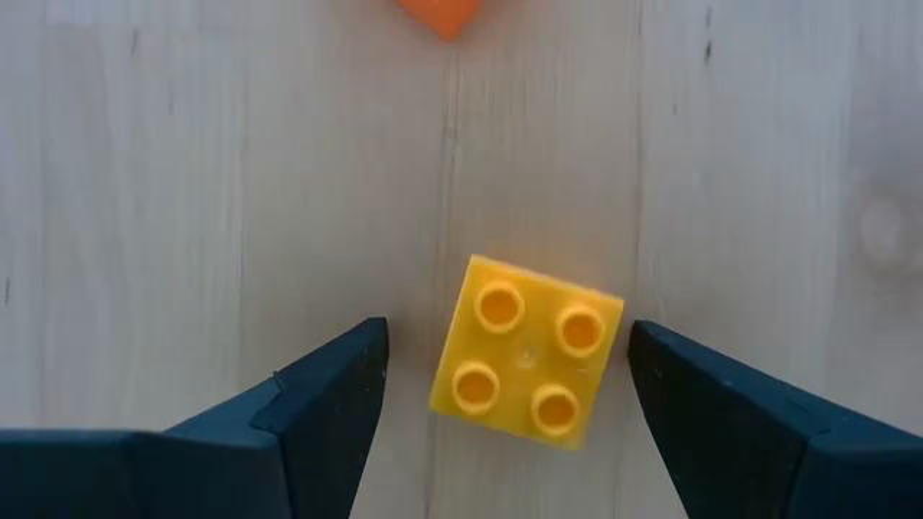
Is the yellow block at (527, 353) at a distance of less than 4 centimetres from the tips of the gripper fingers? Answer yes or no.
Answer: Yes
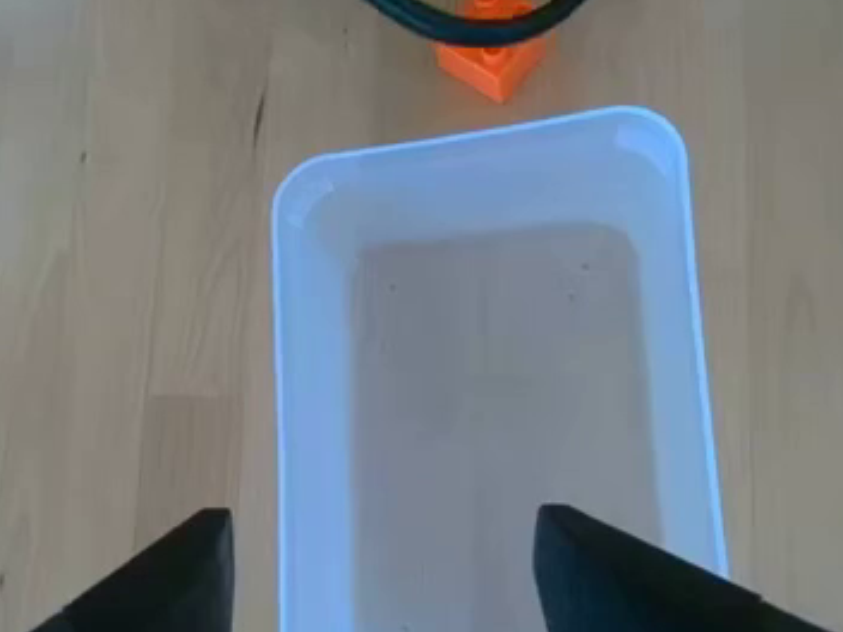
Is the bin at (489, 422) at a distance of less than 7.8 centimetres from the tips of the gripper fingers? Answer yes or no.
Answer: No
